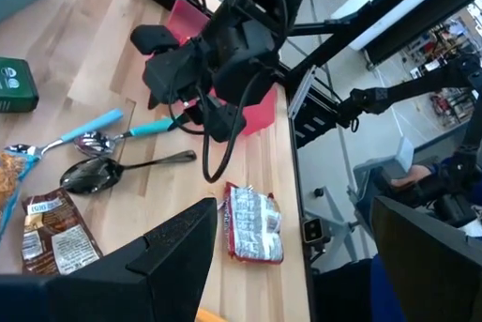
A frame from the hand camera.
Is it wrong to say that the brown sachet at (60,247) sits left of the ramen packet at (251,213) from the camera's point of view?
no
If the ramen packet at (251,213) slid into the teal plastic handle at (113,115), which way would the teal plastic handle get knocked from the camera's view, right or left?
left
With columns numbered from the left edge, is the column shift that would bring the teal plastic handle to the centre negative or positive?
positive
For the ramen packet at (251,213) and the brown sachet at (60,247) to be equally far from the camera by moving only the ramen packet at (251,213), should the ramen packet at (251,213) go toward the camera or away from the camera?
toward the camera
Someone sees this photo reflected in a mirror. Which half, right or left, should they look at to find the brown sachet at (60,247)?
right
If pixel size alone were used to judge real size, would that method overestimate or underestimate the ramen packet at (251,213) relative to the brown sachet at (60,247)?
underestimate
